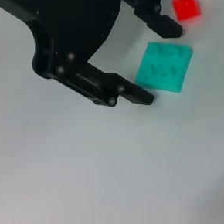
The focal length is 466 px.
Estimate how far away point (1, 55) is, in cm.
40.0
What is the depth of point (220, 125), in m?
0.284
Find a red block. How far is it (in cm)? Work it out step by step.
Pixel: (186, 5)
Opposite edges: (175, 10), (197, 3)
Size in pixels = √((197 − 175)² + (10 − 3)²) = 23 px
Actual size ≈ 1.7 cm
Distance = focal length × actual size ÷ size in pixels = 466 × 1.7 ÷ 23 = 34.4 cm
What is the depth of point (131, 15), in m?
0.357
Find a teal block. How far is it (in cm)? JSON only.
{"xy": [164, 65], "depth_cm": 31.1}
